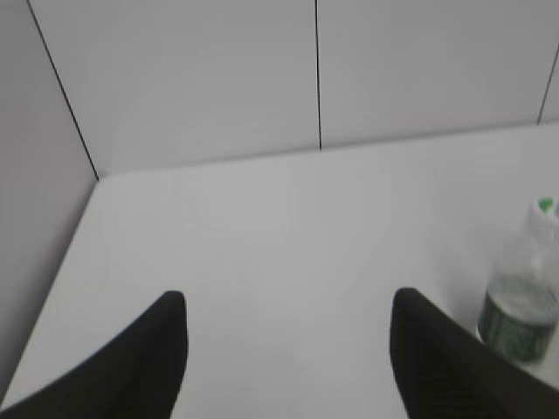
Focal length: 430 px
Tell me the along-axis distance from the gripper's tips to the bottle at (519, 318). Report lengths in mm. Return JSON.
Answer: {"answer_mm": 199}
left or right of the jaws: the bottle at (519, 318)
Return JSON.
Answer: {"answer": "right"}
